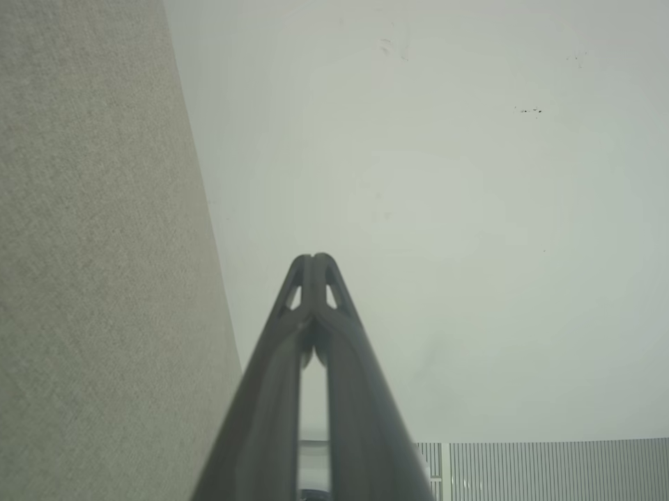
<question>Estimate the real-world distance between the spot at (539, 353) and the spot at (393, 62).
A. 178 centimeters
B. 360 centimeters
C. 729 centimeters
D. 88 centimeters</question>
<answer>D.</answer>
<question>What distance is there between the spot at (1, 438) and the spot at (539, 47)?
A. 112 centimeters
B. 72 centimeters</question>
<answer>B.</answer>
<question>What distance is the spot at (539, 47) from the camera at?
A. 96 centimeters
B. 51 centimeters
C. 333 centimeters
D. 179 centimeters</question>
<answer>B.</answer>
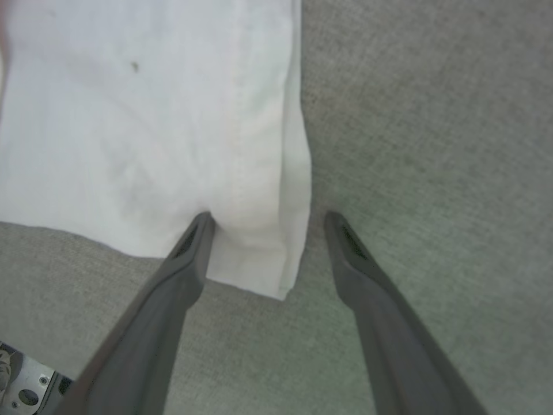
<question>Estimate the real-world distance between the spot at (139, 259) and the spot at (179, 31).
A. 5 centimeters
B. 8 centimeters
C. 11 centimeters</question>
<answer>B.</answer>
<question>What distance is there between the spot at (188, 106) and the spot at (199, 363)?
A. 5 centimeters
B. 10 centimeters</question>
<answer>B.</answer>
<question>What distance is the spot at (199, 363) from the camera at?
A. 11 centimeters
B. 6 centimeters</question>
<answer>A.</answer>
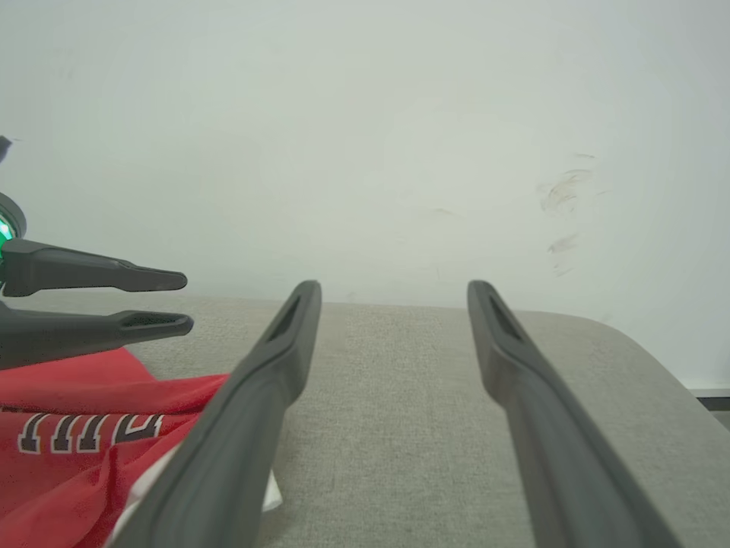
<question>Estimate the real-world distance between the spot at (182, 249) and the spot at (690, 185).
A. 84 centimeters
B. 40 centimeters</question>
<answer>A.</answer>
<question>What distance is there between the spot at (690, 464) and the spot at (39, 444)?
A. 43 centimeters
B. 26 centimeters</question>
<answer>A.</answer>
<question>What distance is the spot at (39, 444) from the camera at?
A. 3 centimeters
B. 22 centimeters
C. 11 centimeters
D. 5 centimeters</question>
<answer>B.</answer>
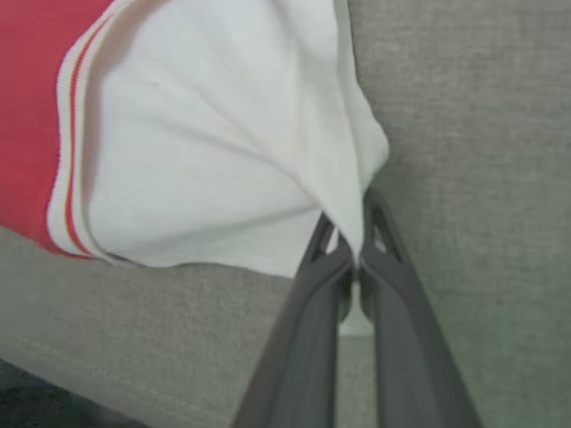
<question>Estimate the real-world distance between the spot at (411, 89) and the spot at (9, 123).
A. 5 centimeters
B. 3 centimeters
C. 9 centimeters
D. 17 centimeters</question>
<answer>D.</answer>
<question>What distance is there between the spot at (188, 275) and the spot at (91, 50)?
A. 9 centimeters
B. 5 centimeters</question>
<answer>A.</answer>
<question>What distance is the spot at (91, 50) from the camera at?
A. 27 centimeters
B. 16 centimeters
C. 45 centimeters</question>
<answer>B.</answer>
